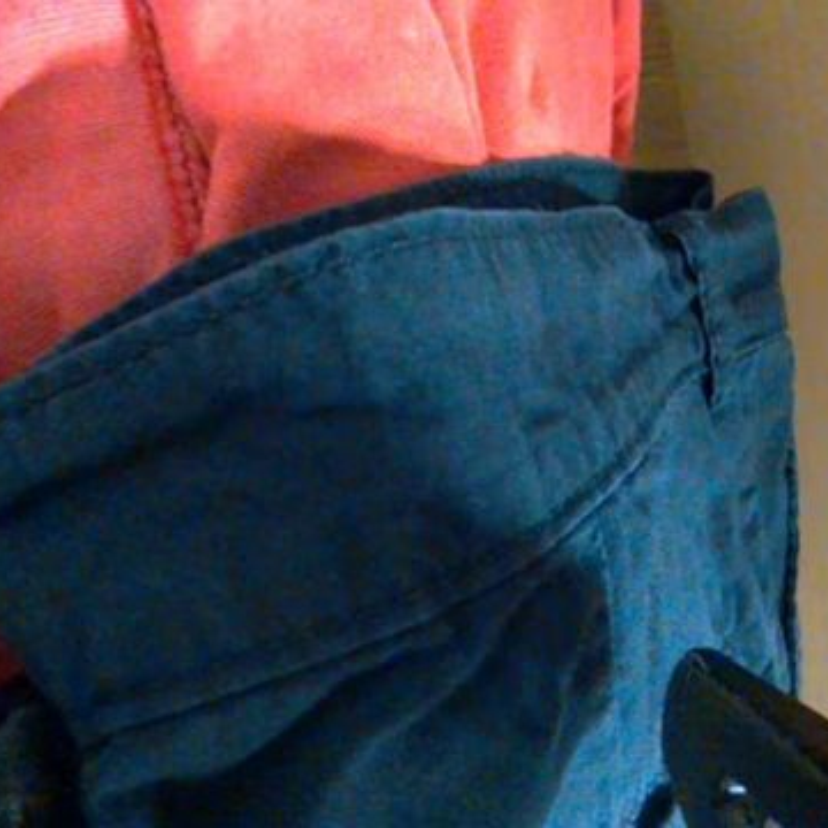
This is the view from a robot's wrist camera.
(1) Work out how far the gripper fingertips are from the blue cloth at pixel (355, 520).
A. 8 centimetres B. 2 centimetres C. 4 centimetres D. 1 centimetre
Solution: B
